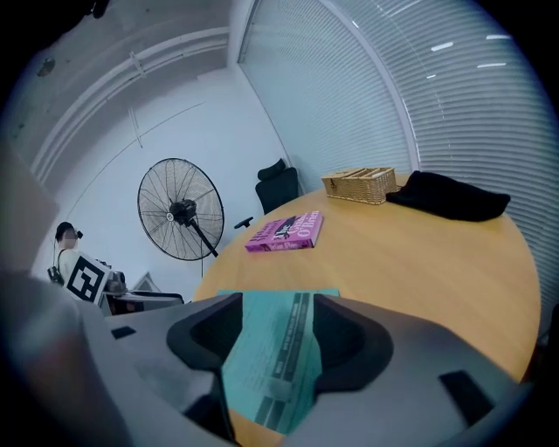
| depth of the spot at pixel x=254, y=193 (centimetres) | 144.0 |
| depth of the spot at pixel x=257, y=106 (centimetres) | 113.2 |
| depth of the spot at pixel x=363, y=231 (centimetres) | 27.9 |
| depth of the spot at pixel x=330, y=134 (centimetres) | 70.6 |
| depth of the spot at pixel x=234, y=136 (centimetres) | 120.4 |
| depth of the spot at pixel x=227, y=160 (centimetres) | 125.6 |
